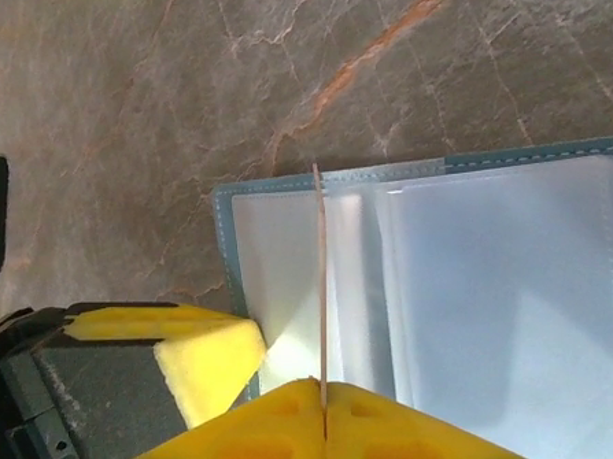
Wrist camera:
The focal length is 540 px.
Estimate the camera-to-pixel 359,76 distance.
153 mm.
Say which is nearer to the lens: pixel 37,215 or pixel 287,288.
Pixel 287,288.
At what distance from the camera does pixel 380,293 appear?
147 mm.
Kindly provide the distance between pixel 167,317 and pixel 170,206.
65 mm.
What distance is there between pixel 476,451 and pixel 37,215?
384 mm.
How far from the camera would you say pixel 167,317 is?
193 mm.
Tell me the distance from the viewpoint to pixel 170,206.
242 mm.
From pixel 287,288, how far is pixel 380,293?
41 mm.
